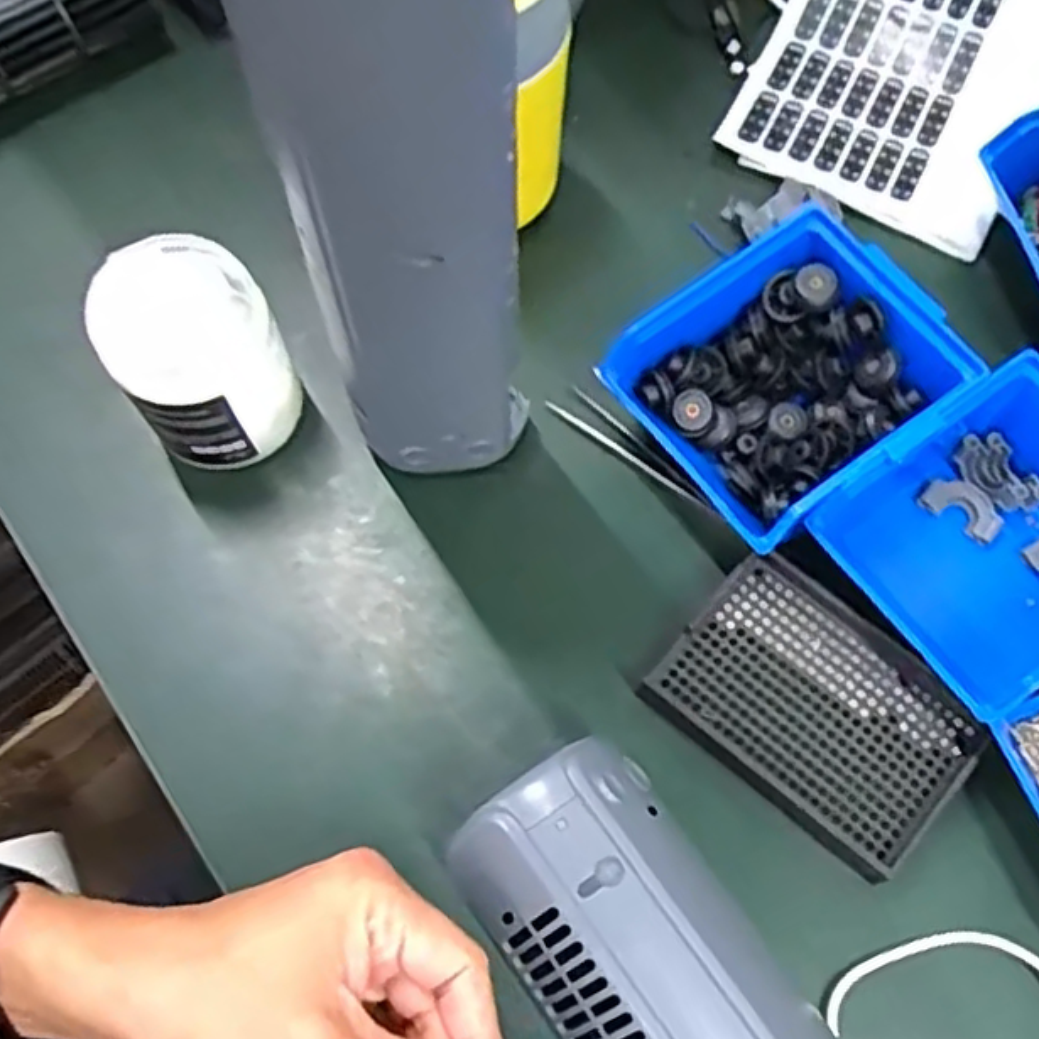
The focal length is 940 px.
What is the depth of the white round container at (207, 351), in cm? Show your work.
Opposite edges: (127, 245), (268, 458)
True size ~ 11.8 cm
Apparent size = sqrt((268 - 127)**2 + (458 - 245)**2) = 255 px
Distance from the camera = focal length * true size / apparent size = 940 * 11.8 / 255 = 43.5 cm
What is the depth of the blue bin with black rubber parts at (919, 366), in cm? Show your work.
Opposite edges: (678, 467), (908, 274)
True size ~ 14.2 cm
Apparent size = sqrt((908 - 678)**2 + (467 - 274)**2) = 300 px
Distance from the camera = focal length * true size / apparent size = 940 * 14.2 / 300 = 44.5 cm
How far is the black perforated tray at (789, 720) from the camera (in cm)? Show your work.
Opposite edges: (695, 614), (942, 811)
True size ~ 14.2 cm
Apparent size = sqrt((942 - 695)**2 + (811 - 614)**2) = 316 px
Distance from the camera = focal length * true size / apparent size = 940 * 14.2 / 316 = 42.2 cm
